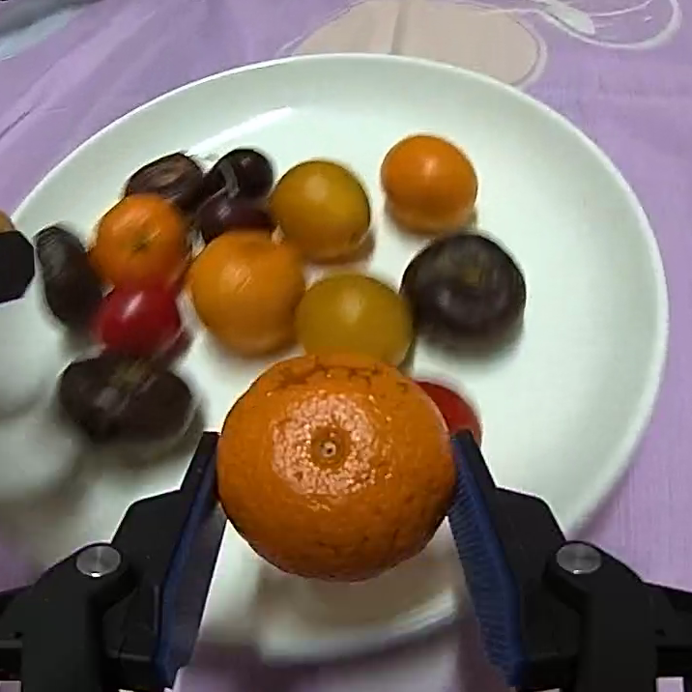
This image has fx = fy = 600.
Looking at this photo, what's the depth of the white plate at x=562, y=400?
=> 17cm.
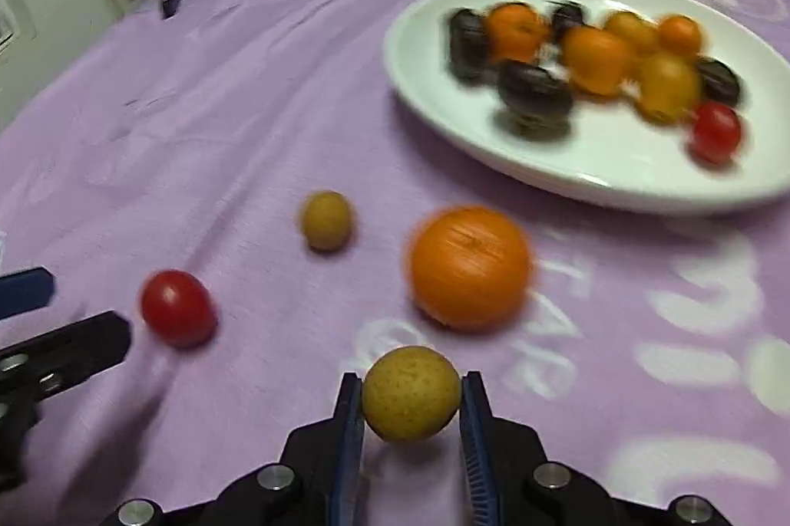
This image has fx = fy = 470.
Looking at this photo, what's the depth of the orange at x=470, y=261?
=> 15cm.
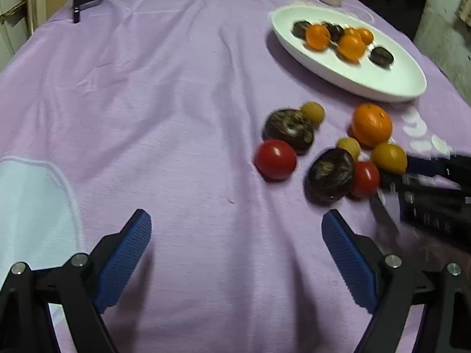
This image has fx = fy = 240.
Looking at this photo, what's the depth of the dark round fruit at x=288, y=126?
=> 19cm.
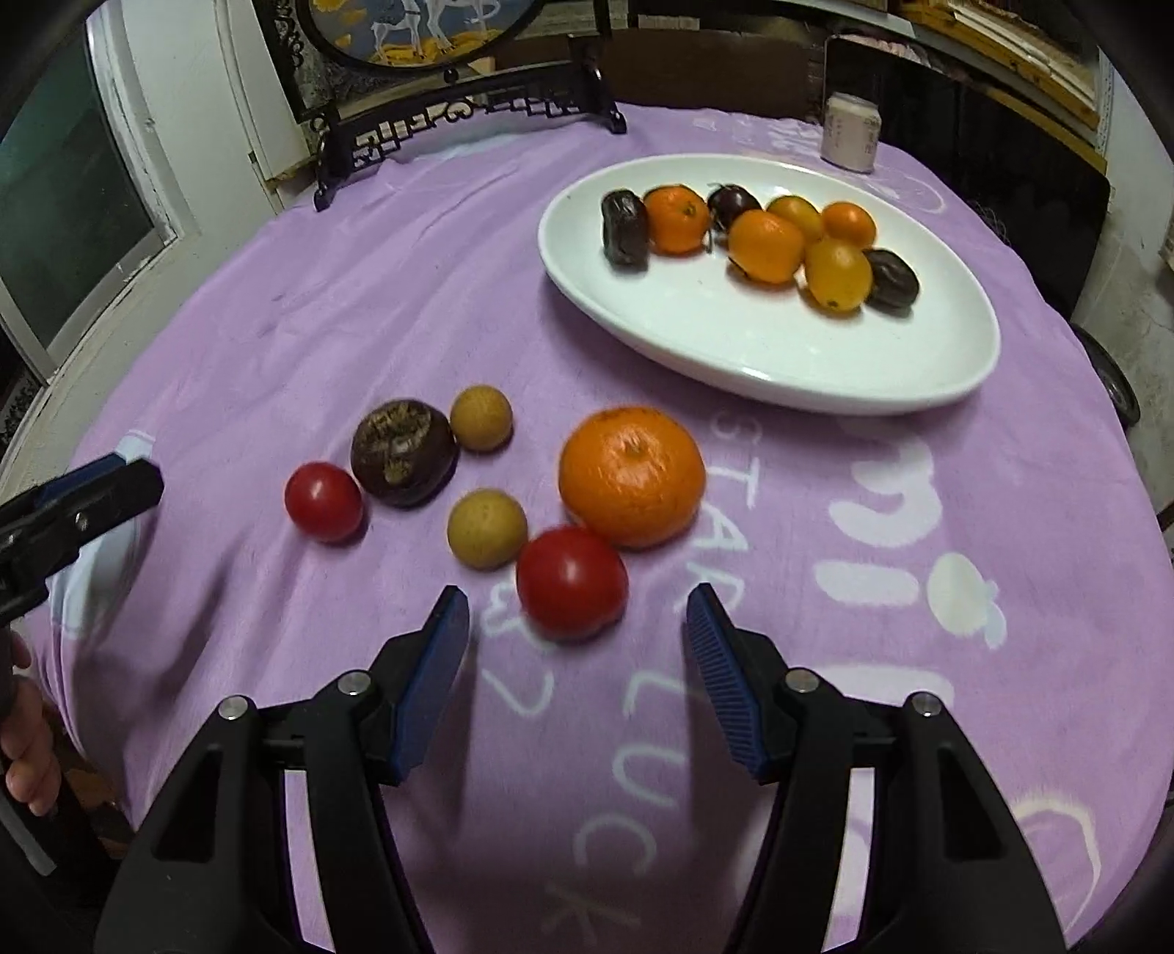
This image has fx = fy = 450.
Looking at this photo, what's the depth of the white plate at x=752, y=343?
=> 18cm.
